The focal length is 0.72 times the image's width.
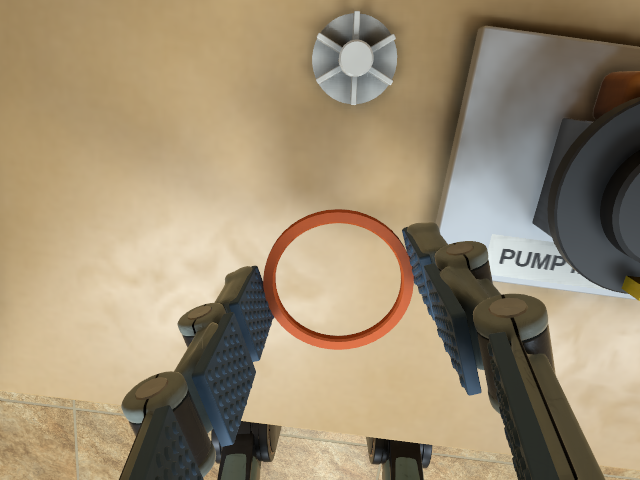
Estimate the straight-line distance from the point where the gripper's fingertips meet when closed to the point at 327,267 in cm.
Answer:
8.8

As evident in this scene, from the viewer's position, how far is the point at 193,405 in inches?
4.72

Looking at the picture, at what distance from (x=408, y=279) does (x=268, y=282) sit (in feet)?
0.183

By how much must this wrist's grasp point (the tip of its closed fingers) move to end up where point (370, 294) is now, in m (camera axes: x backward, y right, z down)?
(-0.092, 0.023, 0.010)

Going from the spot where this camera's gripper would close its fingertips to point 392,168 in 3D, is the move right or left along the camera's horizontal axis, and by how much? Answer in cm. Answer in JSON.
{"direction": "right", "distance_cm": 3.1}

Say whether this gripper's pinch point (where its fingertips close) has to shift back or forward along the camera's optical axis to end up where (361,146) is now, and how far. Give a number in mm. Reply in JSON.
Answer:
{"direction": "forward", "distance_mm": 66}

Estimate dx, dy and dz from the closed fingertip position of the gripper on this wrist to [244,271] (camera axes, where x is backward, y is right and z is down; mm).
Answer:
(-12, -35, -8)

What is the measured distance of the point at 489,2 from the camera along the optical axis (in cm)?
21.2

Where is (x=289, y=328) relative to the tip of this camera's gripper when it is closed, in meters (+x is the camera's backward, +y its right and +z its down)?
(-0.024, -0.018, 0.016)

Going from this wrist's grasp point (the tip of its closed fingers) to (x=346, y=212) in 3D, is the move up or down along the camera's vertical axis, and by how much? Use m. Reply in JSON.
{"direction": "up", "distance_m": 0.031}

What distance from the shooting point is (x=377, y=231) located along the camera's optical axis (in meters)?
0.178

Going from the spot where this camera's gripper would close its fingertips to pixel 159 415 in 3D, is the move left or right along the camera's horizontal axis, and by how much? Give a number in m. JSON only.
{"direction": "left", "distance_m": 0.043}

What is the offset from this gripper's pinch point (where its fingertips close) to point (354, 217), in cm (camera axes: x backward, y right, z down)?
(-0.7, 0.7, -2.9)

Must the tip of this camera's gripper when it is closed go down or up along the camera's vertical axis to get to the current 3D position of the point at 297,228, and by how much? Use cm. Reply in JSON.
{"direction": "up", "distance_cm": 2.5}

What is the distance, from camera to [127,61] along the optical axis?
0.225 metres

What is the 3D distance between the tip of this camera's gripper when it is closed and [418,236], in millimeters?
36

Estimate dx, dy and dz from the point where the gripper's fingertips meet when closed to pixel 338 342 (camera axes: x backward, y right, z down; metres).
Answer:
(-0.025, 0.002, 0.023)

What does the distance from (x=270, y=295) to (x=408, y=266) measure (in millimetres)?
56

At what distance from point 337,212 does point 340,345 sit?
0.058 m

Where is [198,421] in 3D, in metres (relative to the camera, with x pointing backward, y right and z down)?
(-0.120, -0.031, 0.047)
